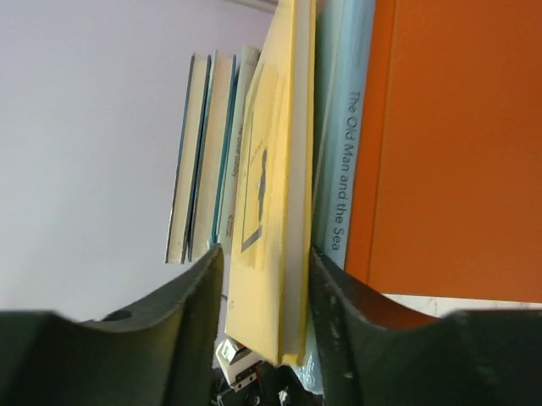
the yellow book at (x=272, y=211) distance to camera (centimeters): 15.6
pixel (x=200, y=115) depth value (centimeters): 33.6
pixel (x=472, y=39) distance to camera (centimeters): 17.0
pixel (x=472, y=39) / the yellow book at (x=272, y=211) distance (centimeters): 13.8
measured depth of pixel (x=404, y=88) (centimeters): 15.9
